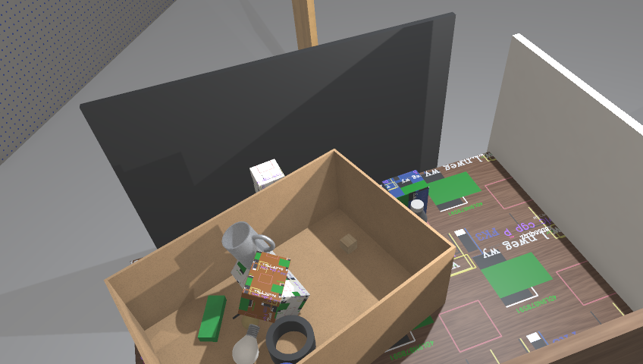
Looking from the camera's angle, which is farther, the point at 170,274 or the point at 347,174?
the point at 347,174

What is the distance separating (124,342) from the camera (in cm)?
213.5

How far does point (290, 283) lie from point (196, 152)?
1.970ft

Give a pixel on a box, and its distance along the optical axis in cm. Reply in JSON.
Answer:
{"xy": [264, 287], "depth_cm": 96.1}

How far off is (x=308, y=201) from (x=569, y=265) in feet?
2.160

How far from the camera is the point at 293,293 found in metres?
1.070

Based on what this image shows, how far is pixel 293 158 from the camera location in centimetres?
163.9

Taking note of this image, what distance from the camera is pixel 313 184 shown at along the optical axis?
4.000 ft

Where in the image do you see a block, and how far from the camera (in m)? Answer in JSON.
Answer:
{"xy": [212, 318], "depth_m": 1.114}

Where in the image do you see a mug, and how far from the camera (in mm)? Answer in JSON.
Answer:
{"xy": [248, 246], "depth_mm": 1030}

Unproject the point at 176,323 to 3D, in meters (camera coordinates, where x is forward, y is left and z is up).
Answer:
(1.137, 0.346, -0.337)

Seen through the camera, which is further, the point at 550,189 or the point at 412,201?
the point at 550,189

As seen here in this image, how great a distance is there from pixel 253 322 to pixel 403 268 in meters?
0.388

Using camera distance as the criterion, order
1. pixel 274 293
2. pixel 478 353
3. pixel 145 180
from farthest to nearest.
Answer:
1. pixel 145 180
2. pixel 478 353
3. pixel 274 293

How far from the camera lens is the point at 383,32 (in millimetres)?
1420

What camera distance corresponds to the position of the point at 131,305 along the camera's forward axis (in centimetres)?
105.9

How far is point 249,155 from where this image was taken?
157.1cm

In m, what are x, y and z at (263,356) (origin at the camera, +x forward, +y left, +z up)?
(1.063, 0.129, -0.387)

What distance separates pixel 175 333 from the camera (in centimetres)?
111.9

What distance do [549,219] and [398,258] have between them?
1.399 ft
